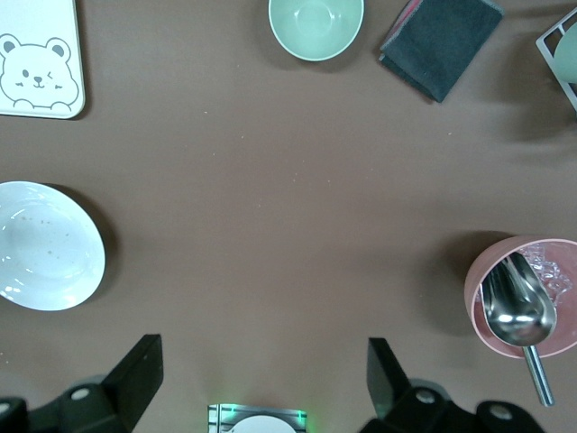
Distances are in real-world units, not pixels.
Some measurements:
the point at column 99, row 173 to the point at column 315, row 268 dist: 386 millimeters.
farther-by the point at column 265, row 401 vs the point at column 87, row 130: 149 millimeters.
camera-to-point at column 315, row 268 distance: 601 millimeters.
the point at column 278, row 168 distance to camera: 552 millimeters.
the point at column 394, row 220 camera distance: 574 millimeters.
